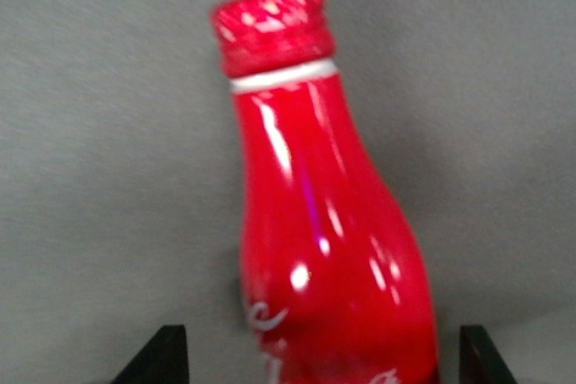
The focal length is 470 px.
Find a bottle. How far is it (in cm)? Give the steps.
Location: (337, 298)
Opposite edges: (242, 247), (404, 218)
Size in pixels = sqrt((404 - 242)**2 + (247 - 218)**2) = 165 px
Physical size ~ 4.7 cm
Distance from the camera = focal length * physical size / size in pixels = 470 * 4.7 / 165 = 13.4 cm
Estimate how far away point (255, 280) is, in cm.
13.2
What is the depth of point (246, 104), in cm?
12.3
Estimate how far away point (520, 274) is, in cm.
16.0
